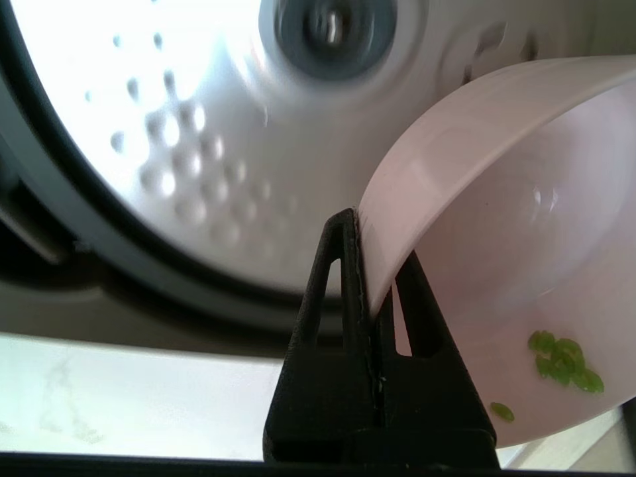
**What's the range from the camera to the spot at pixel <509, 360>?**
17.1 centimeters from the camera.

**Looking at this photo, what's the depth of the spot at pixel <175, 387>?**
The depth is 43.3 centimeters.

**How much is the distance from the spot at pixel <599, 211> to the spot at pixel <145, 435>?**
roughly 48.2 centimeters

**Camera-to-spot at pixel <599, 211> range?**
It's roughly 15.9 centimeters from the lens.

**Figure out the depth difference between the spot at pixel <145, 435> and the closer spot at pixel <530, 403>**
It's 30.7 centimeters deeper.

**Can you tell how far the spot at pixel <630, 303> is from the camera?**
That's 15.8 centimeters.

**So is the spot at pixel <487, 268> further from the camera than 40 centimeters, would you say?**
No

